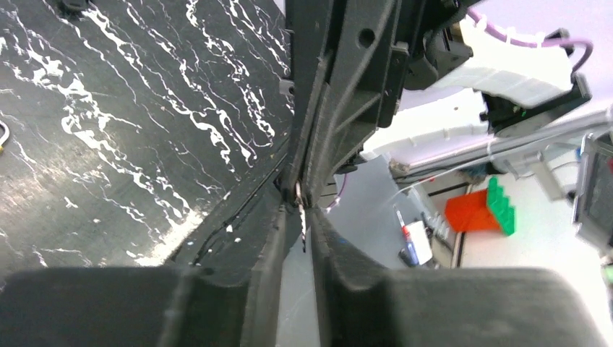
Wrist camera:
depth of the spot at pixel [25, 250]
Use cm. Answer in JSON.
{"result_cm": 32.6}
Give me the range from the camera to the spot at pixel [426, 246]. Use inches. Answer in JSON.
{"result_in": 33.6}
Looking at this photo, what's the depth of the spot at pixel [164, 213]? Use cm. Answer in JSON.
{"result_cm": 43.3}
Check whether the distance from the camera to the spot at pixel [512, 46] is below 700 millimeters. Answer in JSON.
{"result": true}
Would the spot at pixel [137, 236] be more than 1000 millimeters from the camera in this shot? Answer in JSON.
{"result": false}
